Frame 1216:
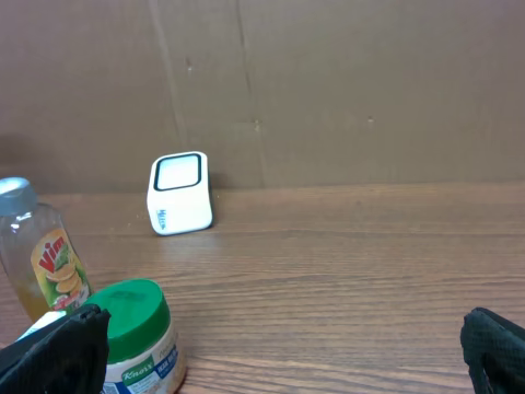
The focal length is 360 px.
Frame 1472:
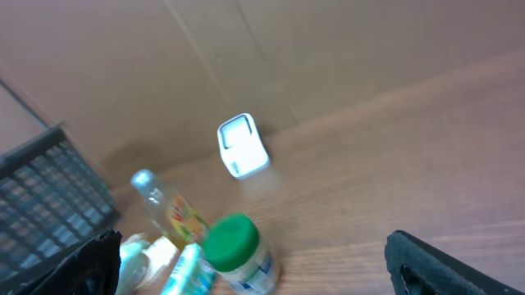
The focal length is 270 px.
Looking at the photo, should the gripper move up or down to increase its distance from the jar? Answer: up
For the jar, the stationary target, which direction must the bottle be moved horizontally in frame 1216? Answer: right
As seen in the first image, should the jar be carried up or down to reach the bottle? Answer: up
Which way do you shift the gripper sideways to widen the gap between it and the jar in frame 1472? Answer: right
